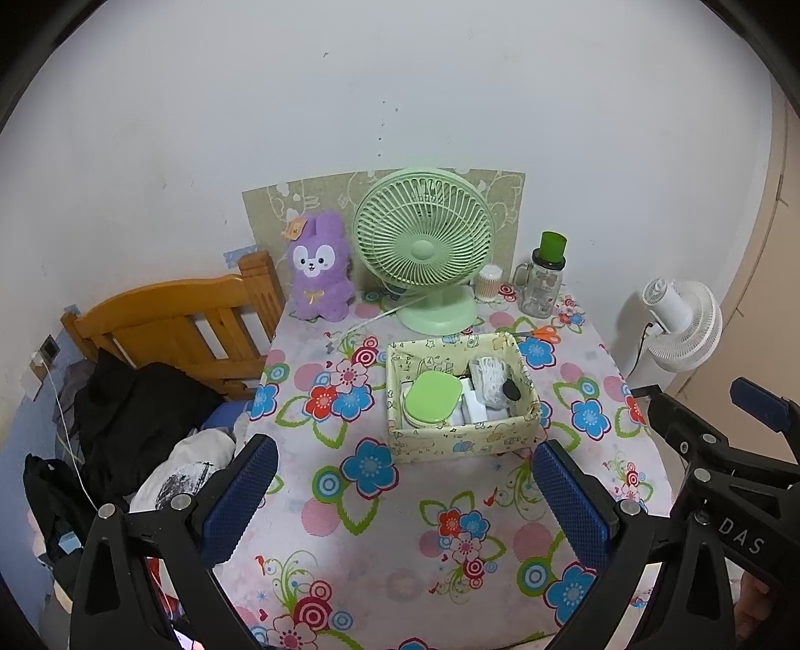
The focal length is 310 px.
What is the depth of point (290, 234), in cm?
57.0
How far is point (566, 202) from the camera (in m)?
0.575
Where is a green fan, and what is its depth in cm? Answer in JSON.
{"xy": [423, 229], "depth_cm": 39.9}
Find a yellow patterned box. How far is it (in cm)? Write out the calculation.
Pixel: (409, 359)
Edges: (455, 335), (467, 455)
Size in pixels = √((467 − 455)² + (455 − 335)²) = 121 px
Physical size ≈ 17.7 cm
Depth = focal length × physical size ÷ size in pixels = 310 × 17.7 ÷ 121 = 45.3 cm
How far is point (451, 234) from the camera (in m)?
0.405
